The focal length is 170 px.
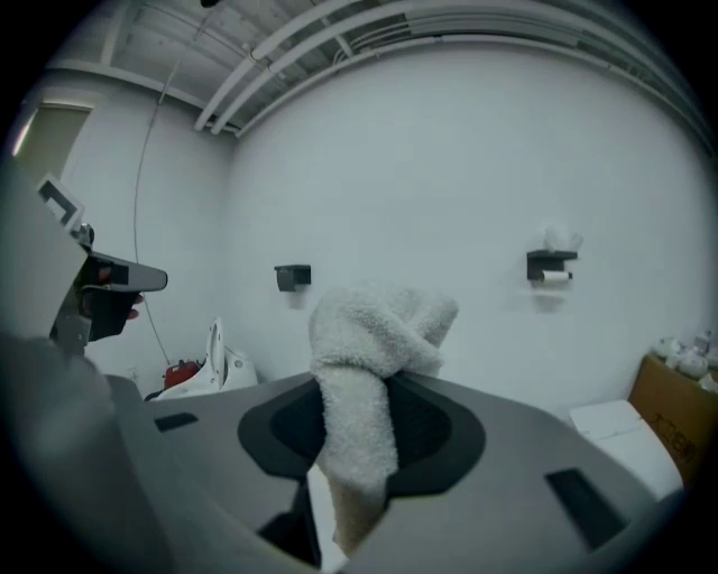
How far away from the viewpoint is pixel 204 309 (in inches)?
46.96

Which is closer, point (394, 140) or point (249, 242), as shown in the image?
point (394, 140)

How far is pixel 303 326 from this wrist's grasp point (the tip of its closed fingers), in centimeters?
87.8

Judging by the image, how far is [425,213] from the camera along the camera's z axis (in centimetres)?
61.4

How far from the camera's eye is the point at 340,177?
756mm

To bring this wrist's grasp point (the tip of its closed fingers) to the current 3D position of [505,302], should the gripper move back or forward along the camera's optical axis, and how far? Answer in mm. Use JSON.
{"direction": "forward", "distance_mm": 409}

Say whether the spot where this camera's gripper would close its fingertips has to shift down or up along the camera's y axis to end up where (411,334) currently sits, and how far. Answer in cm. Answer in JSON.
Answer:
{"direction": "up", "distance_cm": 2.6}

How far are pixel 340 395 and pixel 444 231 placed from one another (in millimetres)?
665

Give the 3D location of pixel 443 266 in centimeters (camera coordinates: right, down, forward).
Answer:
(30.7, -8.4, 60.4)

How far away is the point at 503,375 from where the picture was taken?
0.515m

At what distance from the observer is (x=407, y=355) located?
0.304ft

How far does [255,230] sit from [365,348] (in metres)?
1.316

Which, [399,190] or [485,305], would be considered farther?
[399,190]

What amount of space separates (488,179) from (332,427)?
2.697 feet

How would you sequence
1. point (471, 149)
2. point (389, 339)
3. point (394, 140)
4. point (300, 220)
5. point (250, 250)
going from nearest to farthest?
point (389, 339)
point (471, 149)
point (394, 140)
point (300, 220)
point (250, 250)

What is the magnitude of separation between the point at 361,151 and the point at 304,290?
0.772 meters

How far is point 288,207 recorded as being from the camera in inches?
35.78

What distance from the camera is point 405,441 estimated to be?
7.3 centimetres

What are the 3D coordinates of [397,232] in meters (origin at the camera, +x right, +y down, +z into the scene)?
(0.143, -0.228, 0.666)

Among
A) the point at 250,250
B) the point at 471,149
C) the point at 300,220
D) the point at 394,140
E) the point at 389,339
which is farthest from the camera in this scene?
the point at 250,250

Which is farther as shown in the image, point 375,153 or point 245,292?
point 245,292

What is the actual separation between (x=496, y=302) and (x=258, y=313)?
135.6 centimetres

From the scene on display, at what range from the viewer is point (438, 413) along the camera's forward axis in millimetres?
57

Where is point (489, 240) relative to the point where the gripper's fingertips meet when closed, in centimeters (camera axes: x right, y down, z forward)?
(47.3, -23.0, 42.0)

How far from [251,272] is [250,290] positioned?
13.3 cm

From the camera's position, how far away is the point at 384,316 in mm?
94

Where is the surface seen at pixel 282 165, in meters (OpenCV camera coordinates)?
(-0.539, -0.826, 0.929)
